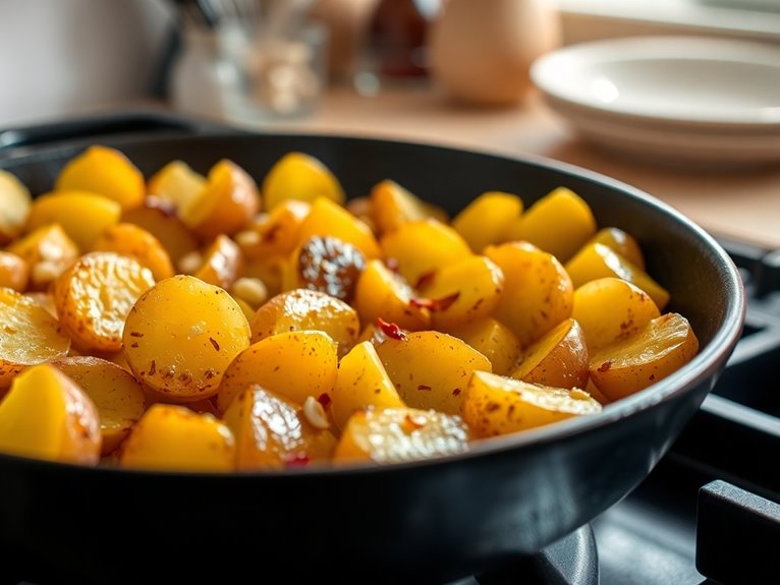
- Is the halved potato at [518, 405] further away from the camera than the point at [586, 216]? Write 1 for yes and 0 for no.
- 0
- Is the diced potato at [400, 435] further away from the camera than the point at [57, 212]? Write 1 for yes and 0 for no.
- 0
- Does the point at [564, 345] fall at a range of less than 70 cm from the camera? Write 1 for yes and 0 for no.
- 1
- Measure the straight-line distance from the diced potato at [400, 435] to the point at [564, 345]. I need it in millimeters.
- It comes to 94 mm.
